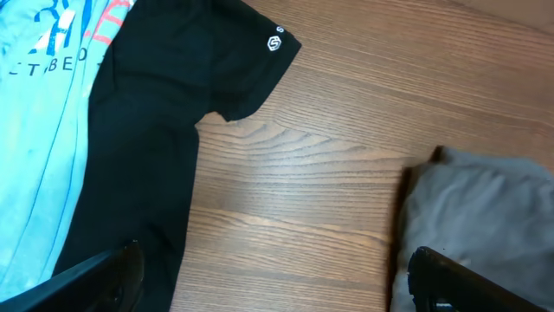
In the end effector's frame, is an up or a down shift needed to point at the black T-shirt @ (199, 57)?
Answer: up
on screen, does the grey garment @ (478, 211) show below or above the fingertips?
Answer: above
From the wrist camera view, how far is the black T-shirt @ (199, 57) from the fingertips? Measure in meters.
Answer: approx. 0.310 m
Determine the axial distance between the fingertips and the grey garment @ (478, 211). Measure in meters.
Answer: approx. 0.253 m
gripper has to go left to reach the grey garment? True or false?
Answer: false
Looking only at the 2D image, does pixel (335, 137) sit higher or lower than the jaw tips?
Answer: higher
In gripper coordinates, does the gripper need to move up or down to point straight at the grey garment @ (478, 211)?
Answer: down
